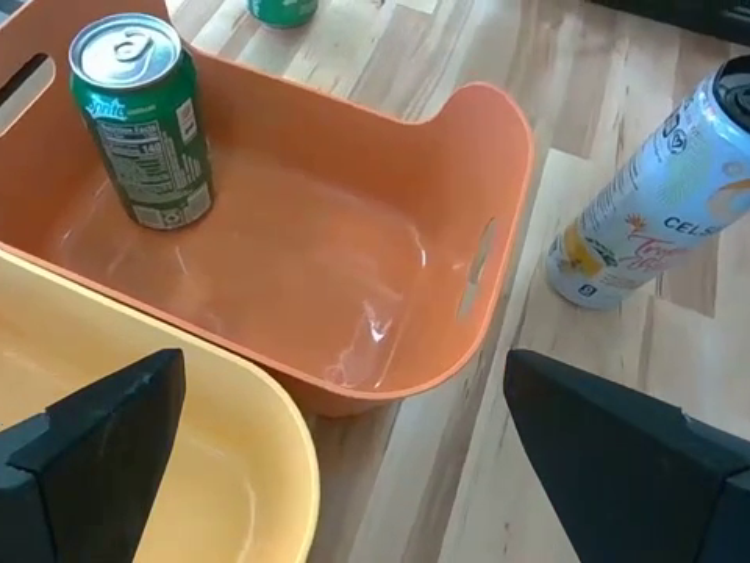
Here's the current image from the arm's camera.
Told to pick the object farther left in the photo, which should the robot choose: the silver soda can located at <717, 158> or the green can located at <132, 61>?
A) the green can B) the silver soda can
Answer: A) the green can
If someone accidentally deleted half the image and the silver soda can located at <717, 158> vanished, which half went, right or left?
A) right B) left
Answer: A) right
